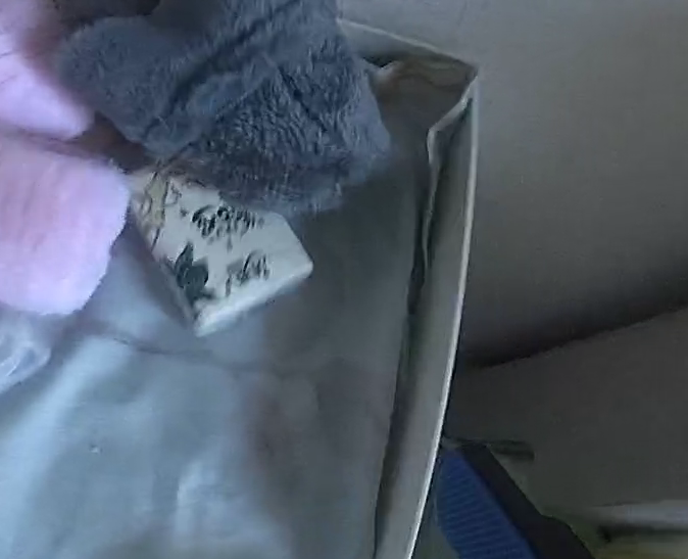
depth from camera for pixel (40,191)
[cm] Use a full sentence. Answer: The camera is separated from pixel (40,191) by 17.3 cm.
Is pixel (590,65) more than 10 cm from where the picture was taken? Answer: yes
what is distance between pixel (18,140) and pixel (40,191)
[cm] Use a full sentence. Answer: Pixel (18,140) and pixel (40,191) are 2.1 cm apart.
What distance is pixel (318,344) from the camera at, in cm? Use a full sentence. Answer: Pixel (318,344) sits 22.3 cm from the camera.
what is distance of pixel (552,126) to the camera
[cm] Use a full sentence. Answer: The camera is separated from pixel (552,126) by 23.7 cm.
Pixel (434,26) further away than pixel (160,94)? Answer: yes
